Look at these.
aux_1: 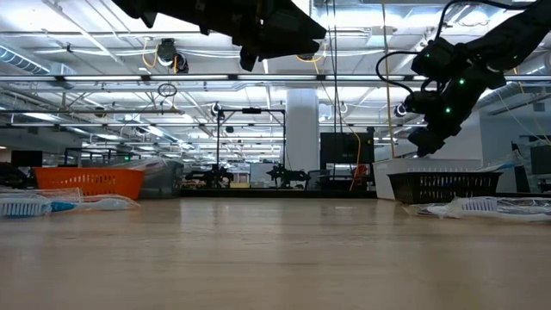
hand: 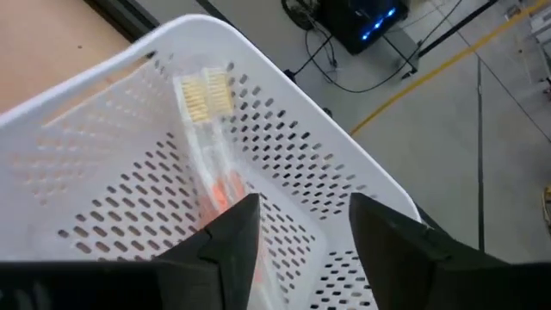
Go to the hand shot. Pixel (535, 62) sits 4.74 metres from the camera.
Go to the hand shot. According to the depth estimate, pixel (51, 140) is 0.11 metres from the camera.
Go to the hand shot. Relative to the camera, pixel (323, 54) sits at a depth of 1.96 metres.
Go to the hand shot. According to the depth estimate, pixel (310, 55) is 1.87 metres from the camera.
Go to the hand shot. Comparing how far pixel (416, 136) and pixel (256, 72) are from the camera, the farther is pixel (416, 136).
